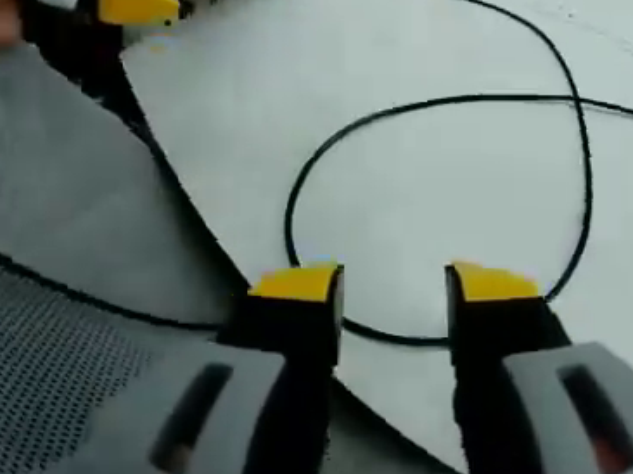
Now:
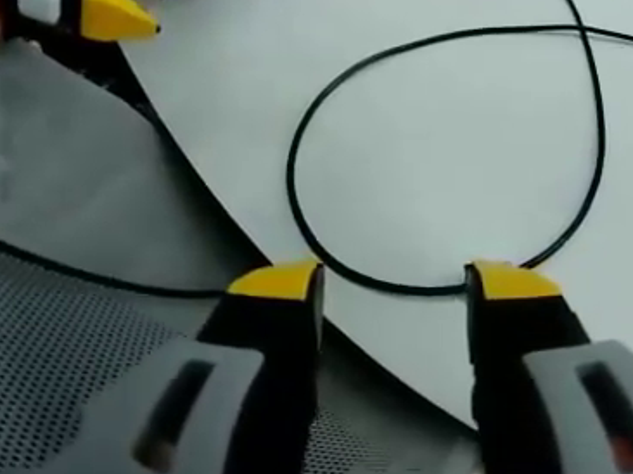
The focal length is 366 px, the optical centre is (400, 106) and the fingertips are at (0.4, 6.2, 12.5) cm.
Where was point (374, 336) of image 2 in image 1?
[366, 382]
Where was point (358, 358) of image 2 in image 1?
[350, 403]
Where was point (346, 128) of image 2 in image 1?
[345, 183]
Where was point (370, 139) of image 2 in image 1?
[367, 193]
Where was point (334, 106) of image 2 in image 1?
[333, 160]
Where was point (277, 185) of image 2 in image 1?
[275, 233]
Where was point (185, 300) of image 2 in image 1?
[178, 330]
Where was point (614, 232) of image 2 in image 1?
[600, 292]
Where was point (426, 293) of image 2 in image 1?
[417, 343]
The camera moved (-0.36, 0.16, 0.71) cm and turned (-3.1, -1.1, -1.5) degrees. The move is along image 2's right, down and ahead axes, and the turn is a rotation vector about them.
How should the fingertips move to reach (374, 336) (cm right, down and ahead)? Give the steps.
In image 1: (366, 382)
Lens distortion: too large to triangulate
Depth: about 19.7 cm
Right of the camera: about -1.6 cm
Down from the camera: about 14.4 cm
Offset = (right, down, depth) - fingertips = (-1.6, 14.4, 19.7) - (0.4, 6.2, 12.5) = (-2.0, 8.2, 7.2) cm
Between the fingers? no
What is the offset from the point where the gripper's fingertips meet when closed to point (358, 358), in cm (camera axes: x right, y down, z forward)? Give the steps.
In image 1: (350, 403)
Lens distortion: too large to triangulate
Depth: about 19.4 cm
Right of the camera: about -2.7 cm
Down from the camera: about 16.3 cm
Offset = (right, down, depth) - fingertips = (-2.7, 16.3, 19.4) - (0.4, 6.2, 12.5) = (-3.1, 10.1, 6.9) cm
Between the fingers? no
